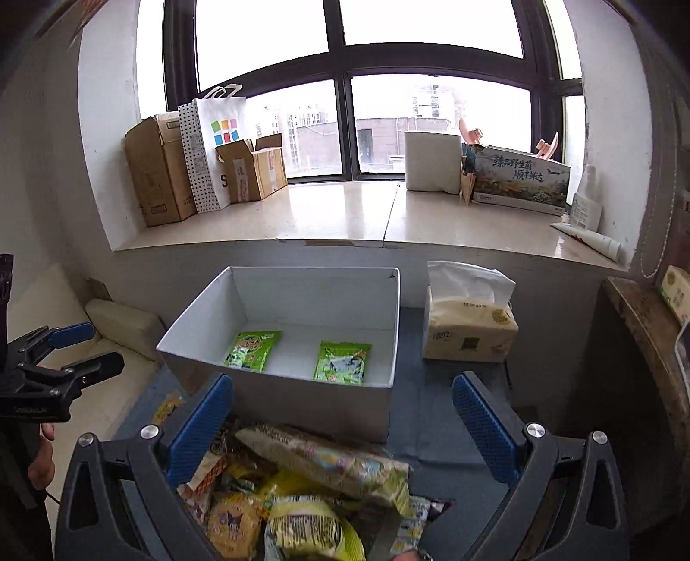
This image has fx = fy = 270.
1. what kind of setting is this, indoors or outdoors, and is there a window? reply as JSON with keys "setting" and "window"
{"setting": "indoors", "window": true}
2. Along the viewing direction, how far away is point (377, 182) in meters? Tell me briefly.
The distance between the lens and point (377, 182) is 0.84 meters.
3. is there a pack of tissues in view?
Yes, there's a pack with a white tissue sticking out of the top.
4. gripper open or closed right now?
The gripper is open, with its two blue-padded jaws well apart.
